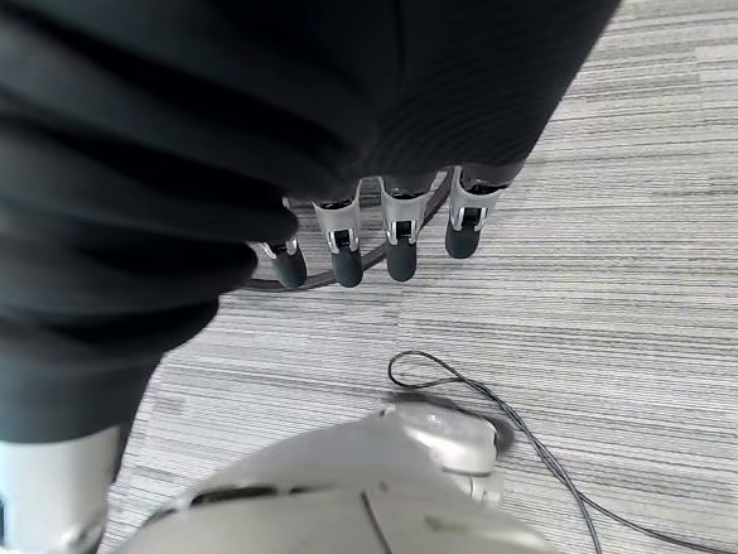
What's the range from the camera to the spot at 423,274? 0.670 meters.
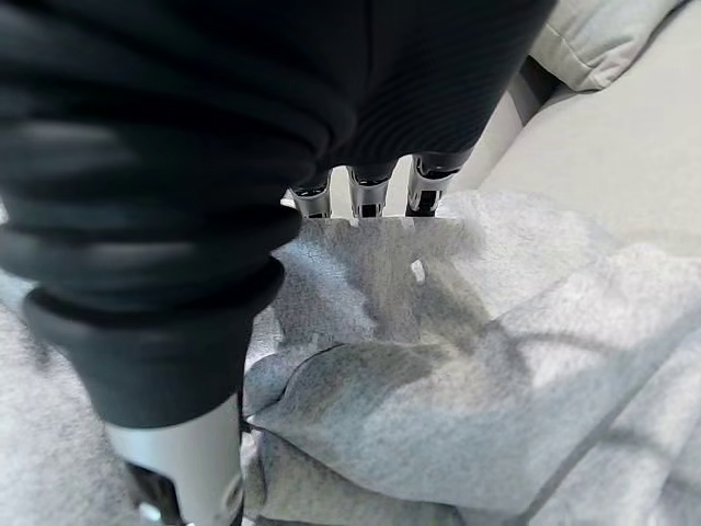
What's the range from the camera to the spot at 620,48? 0.400 meters.
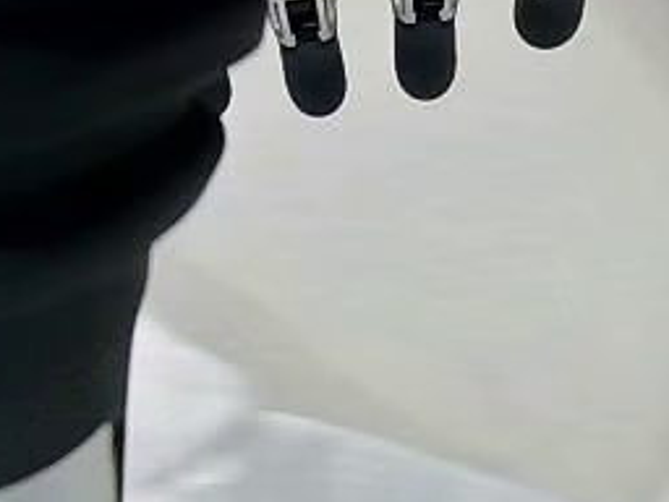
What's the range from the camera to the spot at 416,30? 0.185 meters.
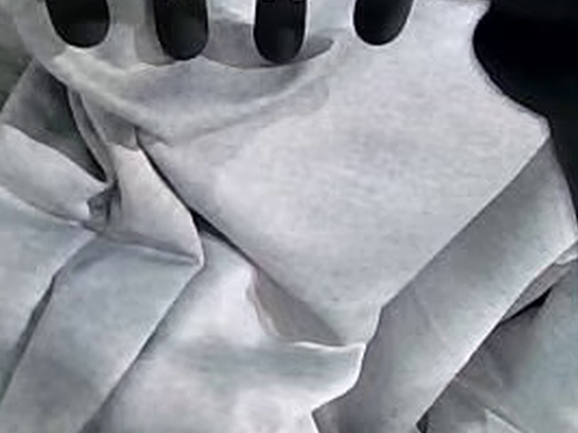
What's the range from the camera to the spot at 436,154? 0.210 meters.
